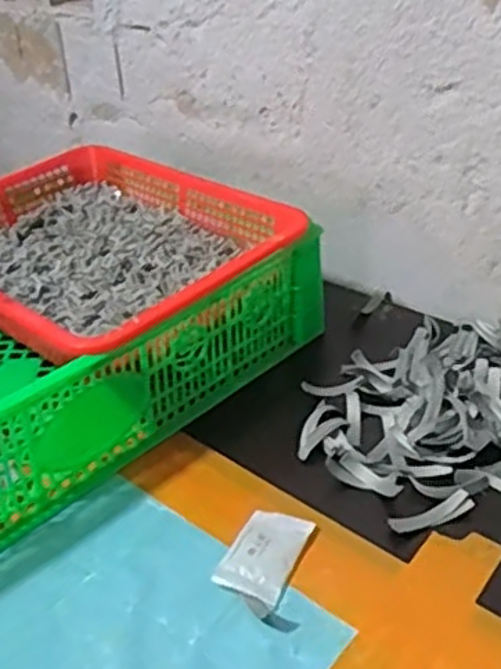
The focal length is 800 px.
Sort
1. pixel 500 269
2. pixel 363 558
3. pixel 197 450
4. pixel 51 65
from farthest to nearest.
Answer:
pixel 51 65
pixel 500 269
pixel 197 450
pixel 363 558

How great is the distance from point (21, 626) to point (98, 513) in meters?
0.088

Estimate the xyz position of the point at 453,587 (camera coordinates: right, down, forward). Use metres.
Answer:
(0.114, 0.142, 0.458)

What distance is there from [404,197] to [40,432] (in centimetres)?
35.8

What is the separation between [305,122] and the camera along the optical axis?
2.326 feet

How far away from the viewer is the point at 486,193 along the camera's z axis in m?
0.620

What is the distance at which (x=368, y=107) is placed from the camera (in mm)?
654

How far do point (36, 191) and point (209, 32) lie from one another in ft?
0.724

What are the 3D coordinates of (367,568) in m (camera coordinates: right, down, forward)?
(0.069, 0.136, 0.477)

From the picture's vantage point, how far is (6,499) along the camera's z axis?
0.506 metres

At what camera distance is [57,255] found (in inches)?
27.77

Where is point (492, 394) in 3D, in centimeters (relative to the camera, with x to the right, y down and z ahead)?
(17.4, 4.3, 57.7)

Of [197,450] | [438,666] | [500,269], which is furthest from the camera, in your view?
[500,269]

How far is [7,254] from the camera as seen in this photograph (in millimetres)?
705

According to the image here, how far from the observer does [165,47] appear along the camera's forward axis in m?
0.779

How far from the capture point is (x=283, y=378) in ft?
2.108

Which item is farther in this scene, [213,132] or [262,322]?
[213,132]

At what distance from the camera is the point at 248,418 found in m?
0.601

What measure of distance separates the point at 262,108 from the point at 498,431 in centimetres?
36.9

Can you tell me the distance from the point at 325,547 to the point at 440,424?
131mm

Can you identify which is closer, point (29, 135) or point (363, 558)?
point (363, 558)

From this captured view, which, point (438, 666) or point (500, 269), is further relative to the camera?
point (500, 269)

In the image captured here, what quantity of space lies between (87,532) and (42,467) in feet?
0.163
